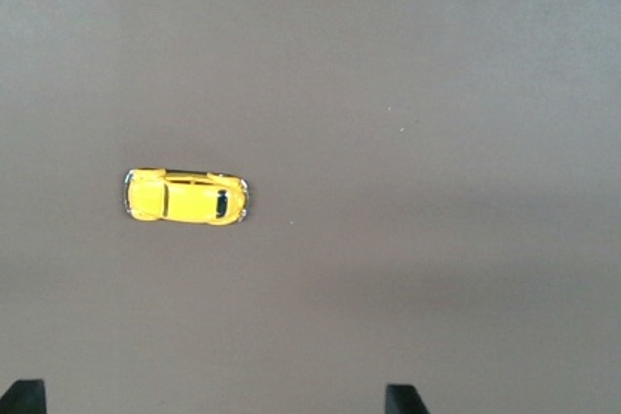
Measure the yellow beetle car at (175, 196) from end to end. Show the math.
Actual size ≈ 11.2 cm
Edges: (123, 193), (247, 201)
Size in the image = √((247 − 123)² + (201 − 193)²) = 124 px
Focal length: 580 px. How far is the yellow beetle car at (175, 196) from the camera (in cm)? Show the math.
Distance from the camera = focal length × actual size ÷ size in the image = 580 × 11.2 ÷ 124 = 52.4 cm
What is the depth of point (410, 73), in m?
0.524
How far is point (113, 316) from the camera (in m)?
0.561
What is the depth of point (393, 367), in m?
0.576
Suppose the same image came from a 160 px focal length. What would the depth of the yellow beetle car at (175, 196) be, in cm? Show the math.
Distance from the camera = focal length × actual size ÷ size in the image = 160 × 11.2 ÷ 124 = 14.5 cm
